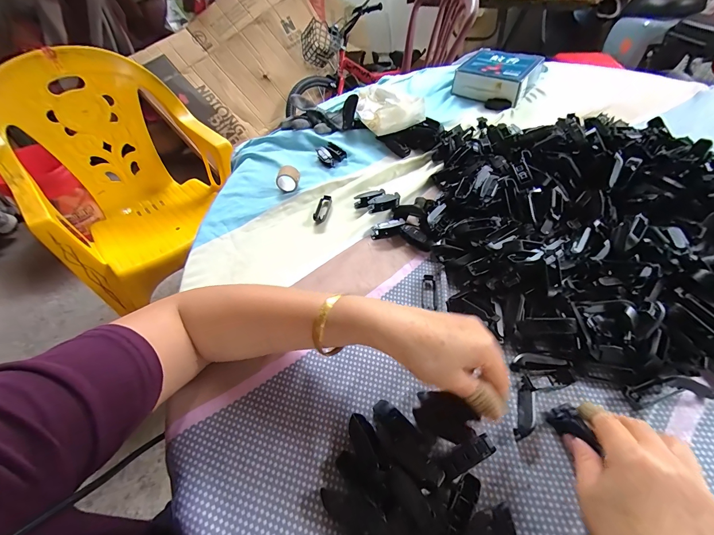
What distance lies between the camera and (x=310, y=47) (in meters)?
2.000

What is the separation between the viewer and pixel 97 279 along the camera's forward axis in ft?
3.255

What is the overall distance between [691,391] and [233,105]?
2363mm

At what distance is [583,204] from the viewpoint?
44.5 cm

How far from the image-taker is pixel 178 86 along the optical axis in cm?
189.6

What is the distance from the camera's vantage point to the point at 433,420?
0.952 ft

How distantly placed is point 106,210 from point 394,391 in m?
1.389

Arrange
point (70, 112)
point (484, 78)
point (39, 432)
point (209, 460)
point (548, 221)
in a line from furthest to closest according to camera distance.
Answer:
point (70, 112) → point (484, 78) → point (548, 221) → point (209, 460) → point (39, 432)

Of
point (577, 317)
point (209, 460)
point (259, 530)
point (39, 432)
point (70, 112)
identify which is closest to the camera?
point (39, 432)

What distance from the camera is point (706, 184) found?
1.293 feet

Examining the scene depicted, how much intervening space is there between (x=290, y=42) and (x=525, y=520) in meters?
2.513

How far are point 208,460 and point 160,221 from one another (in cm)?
116.9

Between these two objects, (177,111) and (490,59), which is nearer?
(490,59)

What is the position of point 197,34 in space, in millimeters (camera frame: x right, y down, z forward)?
(-992, -1445, 2031)

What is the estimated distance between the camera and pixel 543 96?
2.389ft

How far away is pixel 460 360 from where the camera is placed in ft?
0.809

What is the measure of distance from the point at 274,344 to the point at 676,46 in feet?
8.621

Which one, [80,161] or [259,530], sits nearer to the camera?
[259,530]

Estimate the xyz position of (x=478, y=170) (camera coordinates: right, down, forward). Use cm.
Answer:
(17.0, -13.6, 45.8)

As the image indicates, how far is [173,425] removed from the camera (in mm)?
306

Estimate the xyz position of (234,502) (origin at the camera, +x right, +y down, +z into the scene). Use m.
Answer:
(-0.100, 0.192, 0.268)

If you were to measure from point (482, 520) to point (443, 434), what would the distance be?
0.062m

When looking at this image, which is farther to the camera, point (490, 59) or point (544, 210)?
point (490, 59)
